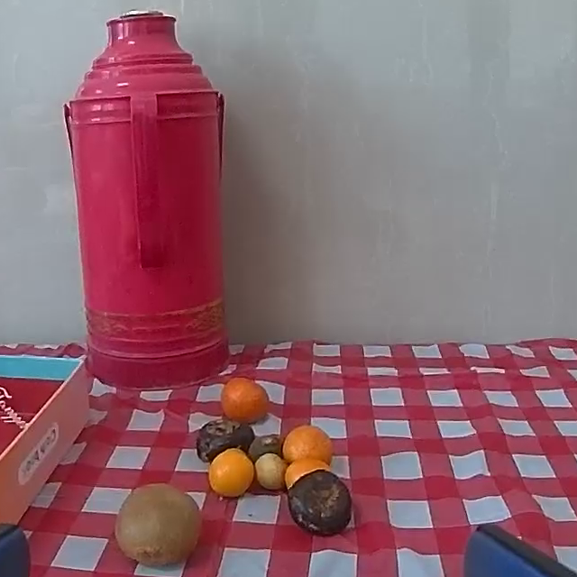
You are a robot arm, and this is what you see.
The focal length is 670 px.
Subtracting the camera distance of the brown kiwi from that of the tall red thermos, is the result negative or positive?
Positive

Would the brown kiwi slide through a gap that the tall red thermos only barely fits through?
Yes

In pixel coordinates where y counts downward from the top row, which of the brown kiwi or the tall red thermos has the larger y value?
The brown kiwi

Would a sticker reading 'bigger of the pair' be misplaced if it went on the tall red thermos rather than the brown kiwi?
No

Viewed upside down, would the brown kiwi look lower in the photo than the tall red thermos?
No

